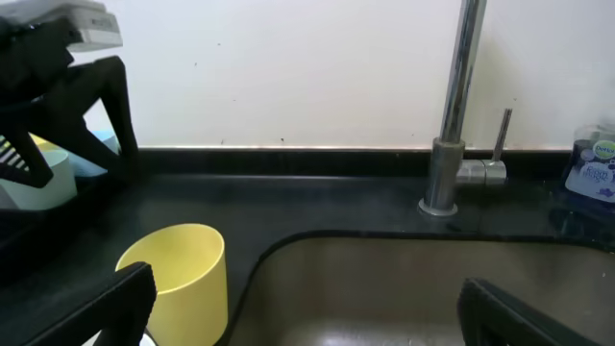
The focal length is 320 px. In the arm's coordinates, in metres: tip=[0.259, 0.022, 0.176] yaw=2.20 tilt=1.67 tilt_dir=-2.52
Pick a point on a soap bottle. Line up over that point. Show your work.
Soap bottle: pixel (590, 169)
Where the gripper would land: below the picture
Gap right in the picture ≈ 0.295 m
Gap up in the picture ≈ 0.261 m
Picture right, in the arm's axes = (cos(yaw), sin(yaw)) = (cos(2.20), sin(2.20)) = (-0.589, 0.808)
Picture up, in the arm's axes = (-sin(yaw), cos(yaw)) = (-0.808, -0.589)
Move = gap right × picture right + gap up × picture up = 0.295 × (-0.589, 0.808) + 0.261 × (-0.808, -0.589) = (-0.385, 0.085) m
Goal = tip + move = (0.259, 0.022) + (-0.385, 0.085) = (-0.126, 0.107) m
Length of the move = √((-0.385)² + 0.085²) = 0.394 m
Lined up before the move (within 0.02 m)? 0.394 ≥ 0.02, so no
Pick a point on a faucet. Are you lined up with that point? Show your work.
Faucet: pixel (454, 171)
Where the gripper would land: below the picture
Gap right in the picture ≈ 0.134 m
Gap up in the picture ≈ 0.234 m
Picture right, in the arm's axes = (cos(yaw), sin(yaw)) = (cos(2.20), sin(2.20)) = (-0.589, 0.808)
Picture up, in the arm's axes = (-sin(yaw), cos(yaw)) = (-0.808, -0.589)
Move = gap right × picture right + gap up × picture up = 0.134 × (-0.589, 0.808) + 0.234 × (-0.808, -0.589) = (-0.268, -0.030) m
Goal = tip + move = (0.259, 0.022) + (-0.268, -0.030) = (-0.009, -0.008) m
Length of the move = √((-0.268)² + (-0.030)²) = 0.270 m
Lined up (within 0.02 m)? 0.270 ≥ 0.02, so no
